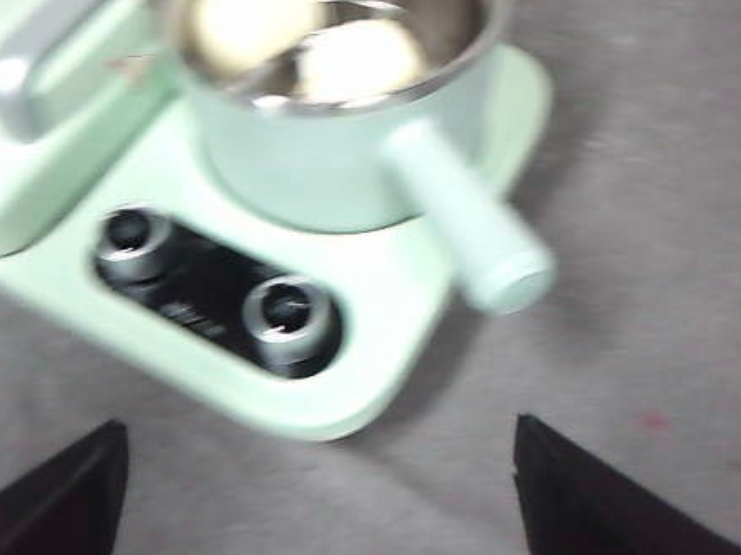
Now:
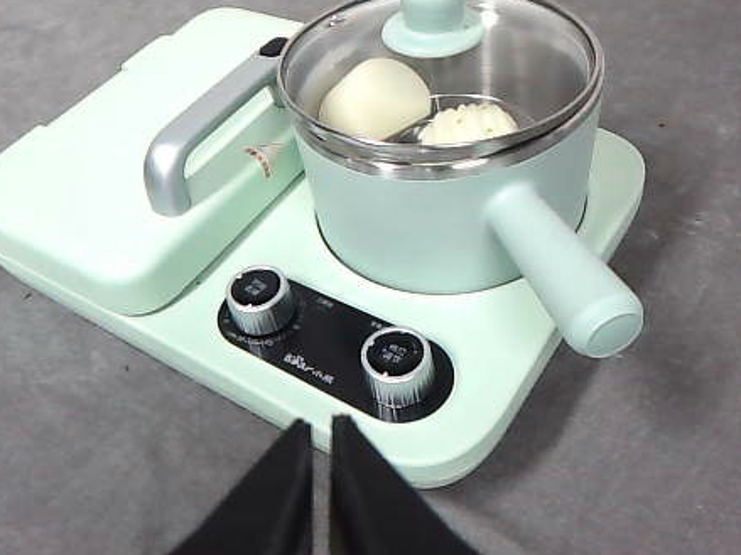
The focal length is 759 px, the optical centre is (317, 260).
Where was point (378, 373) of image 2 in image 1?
[270, 329]
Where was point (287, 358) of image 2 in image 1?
[169, 307]
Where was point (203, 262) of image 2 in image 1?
[66, 192]
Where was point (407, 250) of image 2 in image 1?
[301, 189]
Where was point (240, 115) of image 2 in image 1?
[98, 16]
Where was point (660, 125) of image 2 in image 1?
[560, 33]
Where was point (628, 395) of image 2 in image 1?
[523, 331]
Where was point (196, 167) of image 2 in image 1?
[50, 83]
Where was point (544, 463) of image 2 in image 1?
[439, 404]
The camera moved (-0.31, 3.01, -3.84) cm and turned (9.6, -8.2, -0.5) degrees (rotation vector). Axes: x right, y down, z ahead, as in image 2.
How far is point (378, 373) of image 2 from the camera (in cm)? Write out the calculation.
Same point in image 1: (270, 329)
Lens distortion: small
Without the rotation = (270, 329) rotated by (-9.6, 8.2, 0.5) degrees = (378, 461)
Shift in y = 461 - 373 = 88 px
Pixels from centre = 461 - 260 = 201 px
Depth = (focal length · move down - pixels from centre · move ahead) / shift = (759 · 3.01 - 201 · (-3.84)) / 88 = (2284.59 - (-771.84)) / 88 = 3056.43 / 88 = 34.7 cm
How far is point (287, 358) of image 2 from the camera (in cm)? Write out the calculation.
Same point in image 1: (169, 307)
Lens distortion: small
Without the rotation = (169, 307) rotated by (-9.6, 8.2, 0.5) degrees = (276, 435)
Shift in y = 435 - 358 = 77 px
Pixels from centre = 435 - 260 = 175 px
Depth = (focal length · move down - pixels from centre · move ahead) / shift = (759 · 3.01 - 175 · (-3.84)) / 77 = (2284.59 - (-672)) / 77 = 2956.59 / 77 = 38.4 cm
